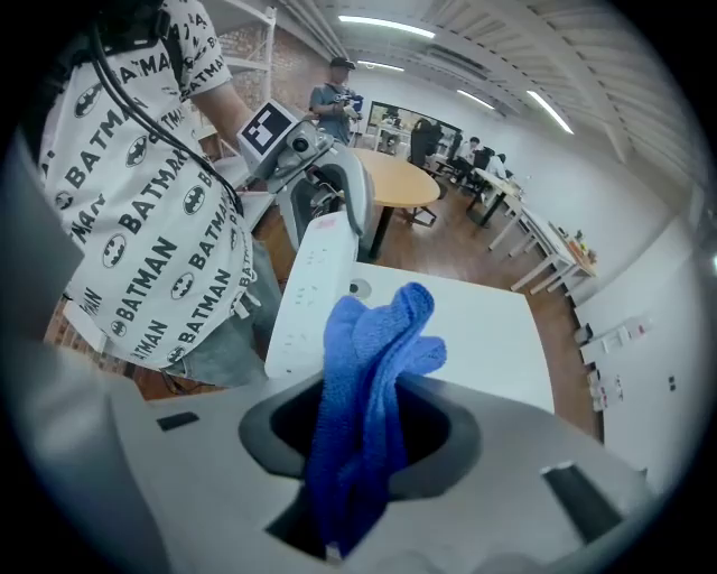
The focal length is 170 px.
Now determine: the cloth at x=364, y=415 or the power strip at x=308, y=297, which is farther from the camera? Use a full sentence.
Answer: Seen from the camera, of the cloth at x=364, y=415 and the power strip at x=308, y=297 the further one is the power strip.
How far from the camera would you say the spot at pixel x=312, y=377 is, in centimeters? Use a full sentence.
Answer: Relative to the camera, the spot at pixel x=312, y=377 sits at a depth of 8.2 cm.
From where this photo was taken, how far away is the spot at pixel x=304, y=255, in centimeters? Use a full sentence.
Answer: The range from the camera to the spot at pixel x=304, y=255 is 16.5 cm.
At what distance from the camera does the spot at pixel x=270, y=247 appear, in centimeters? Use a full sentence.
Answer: The spot at pixel x=270, y=247 has a depth from the camera of 151.6 cm.
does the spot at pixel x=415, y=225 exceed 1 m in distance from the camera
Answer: yes
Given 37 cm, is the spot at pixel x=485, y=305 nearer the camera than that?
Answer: no
